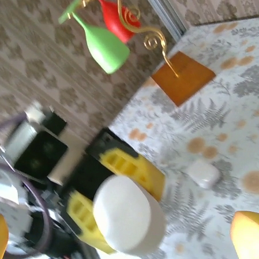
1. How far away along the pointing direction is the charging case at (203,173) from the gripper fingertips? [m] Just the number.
0.275
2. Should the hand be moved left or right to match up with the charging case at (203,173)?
right
